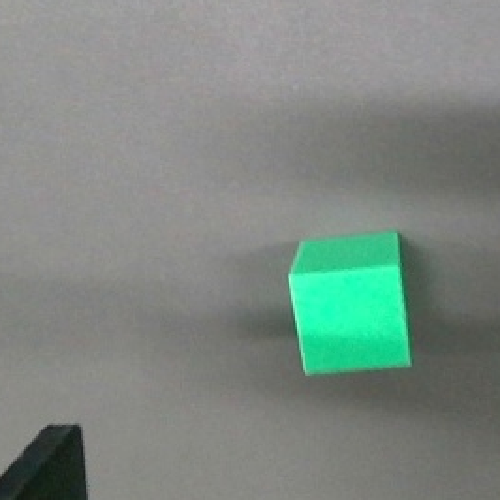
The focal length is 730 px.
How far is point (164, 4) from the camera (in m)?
0.241
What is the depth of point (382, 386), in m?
0.272
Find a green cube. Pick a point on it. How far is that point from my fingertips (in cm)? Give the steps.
Where the fingertips would meet: pixel (300, 471), depth ~ 16.4 cm
Green cube: pixel (346, 281), depth ~ 22.7 cm
Forward = object depth - fingertip depth = 22.7 - 16.4 = 6.3 cm
Right of the fingertips ~ 1.1 cm
Down from the fingertips ~ -3.6 cm
Total distance = sqrt(forward**2 + right**2 + down**2) = sqrt(6.3**2 + 1.1**2 + (-3.6)**2) = 7.3 cm
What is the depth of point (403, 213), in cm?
25.4
